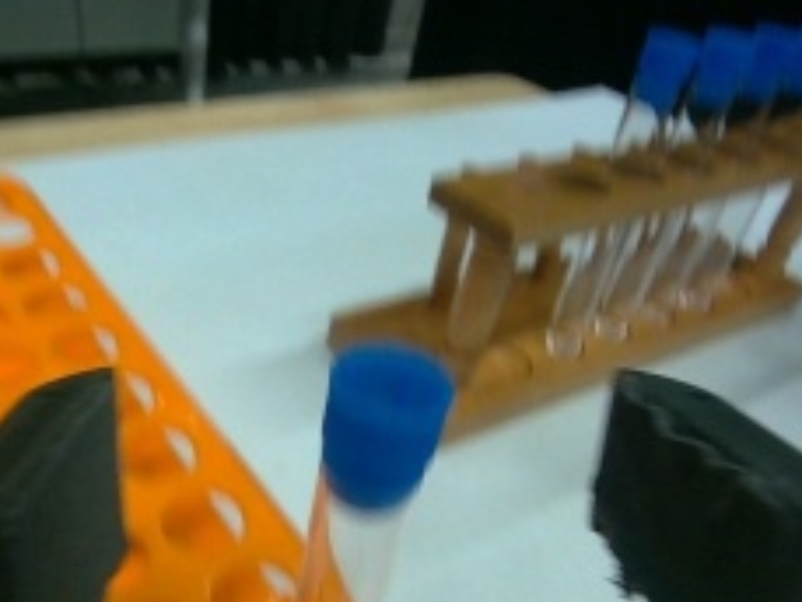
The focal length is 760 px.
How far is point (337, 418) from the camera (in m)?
0.09
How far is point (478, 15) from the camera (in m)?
1.40
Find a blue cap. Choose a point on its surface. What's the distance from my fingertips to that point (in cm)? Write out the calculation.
Where the fingertips would meet: pixel (355, 447), depth ~ 11.4 cm
Blue cap: pixel (390, 393), depth ~ 9.6 cm
Ahead = object depth - fingertip depth = 9.6 - 11.4 = -1.8 cm
Right of the fingertips ~ 0.3 cm
Down from the fingertips ~ -0.8 cm
Distance = sqrt(ahead**2 + right**2 + down**2) = sqrt((-1.8)**2 + 0.3**2 + (-0.8)**2) = 2.0 cm
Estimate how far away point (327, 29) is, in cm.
245.6
